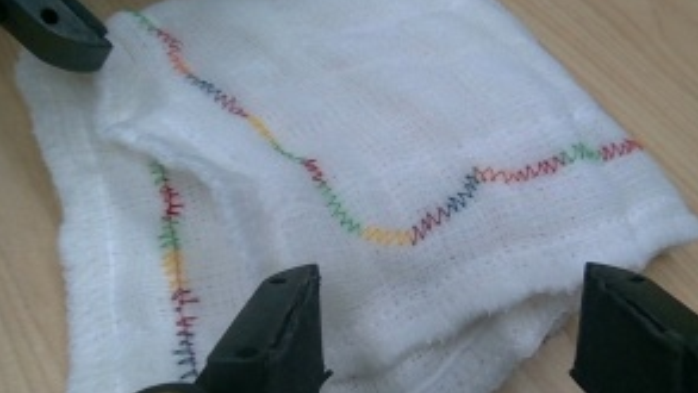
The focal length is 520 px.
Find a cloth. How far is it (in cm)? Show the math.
Pixel: (379, 194)
Opposite edges: (66, 298), (689, 211)
Size in pixels = √((689 − 66)² + (298 − 211)²) = 629 px
True size ≈ 15.6 cm
Depth = focal length × true size / size in pixels = 520 × 15.6 / 629 = 12.9 cm
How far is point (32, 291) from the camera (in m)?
0.132
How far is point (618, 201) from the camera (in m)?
0.129
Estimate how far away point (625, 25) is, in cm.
20.2
